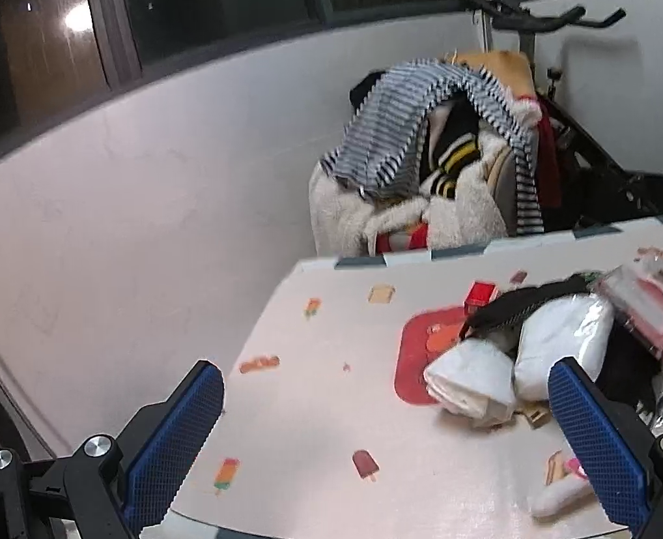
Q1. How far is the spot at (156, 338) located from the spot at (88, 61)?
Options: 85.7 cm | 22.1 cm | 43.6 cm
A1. 85.7 cm

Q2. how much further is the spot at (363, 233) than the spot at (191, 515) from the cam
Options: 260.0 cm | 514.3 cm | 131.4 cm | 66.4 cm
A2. 66.4 cm

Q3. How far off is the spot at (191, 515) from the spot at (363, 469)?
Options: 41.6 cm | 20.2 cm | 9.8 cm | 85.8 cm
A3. 20.2 cm

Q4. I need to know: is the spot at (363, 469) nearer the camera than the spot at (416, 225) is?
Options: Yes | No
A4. Yes

